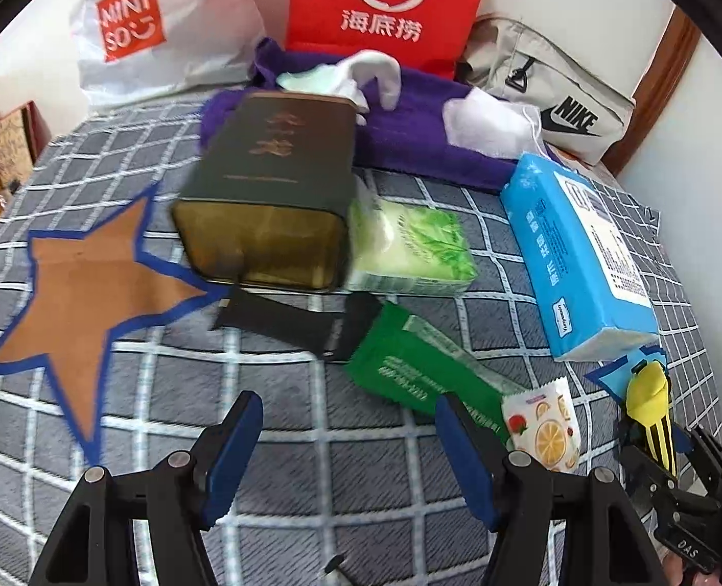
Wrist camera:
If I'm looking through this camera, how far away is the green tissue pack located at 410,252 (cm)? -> 17.1
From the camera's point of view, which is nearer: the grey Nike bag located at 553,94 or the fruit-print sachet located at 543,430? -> fruit-print sachet
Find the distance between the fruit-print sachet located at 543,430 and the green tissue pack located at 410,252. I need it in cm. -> 12.5
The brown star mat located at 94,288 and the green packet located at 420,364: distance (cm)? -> 19.3
